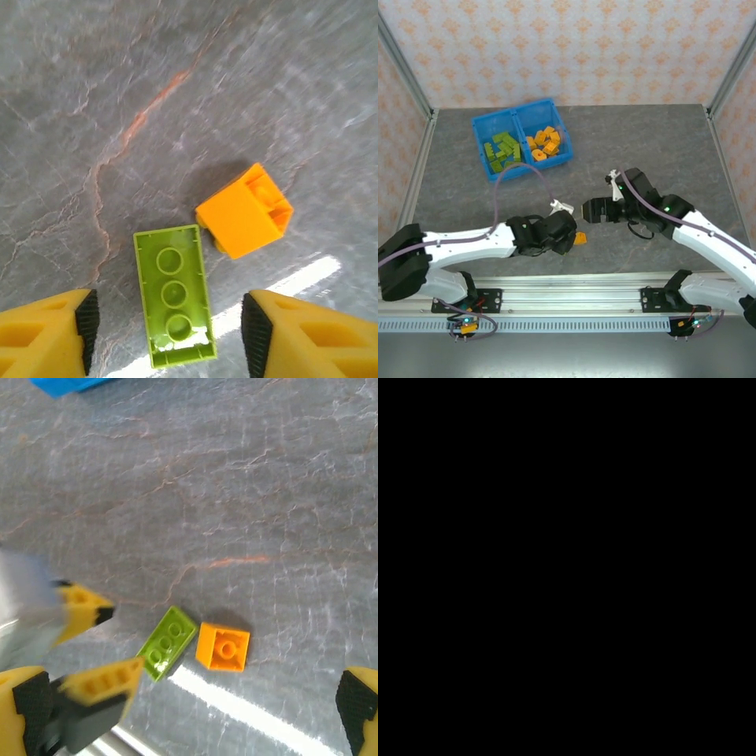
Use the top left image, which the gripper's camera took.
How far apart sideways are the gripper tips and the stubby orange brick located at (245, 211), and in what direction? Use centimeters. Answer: Approximately 3.4 cm to the right.
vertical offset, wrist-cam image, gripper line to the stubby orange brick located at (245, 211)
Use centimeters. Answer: That's 0.2 cm up, gripper frame.
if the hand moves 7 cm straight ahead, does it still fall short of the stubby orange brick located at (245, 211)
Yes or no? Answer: no
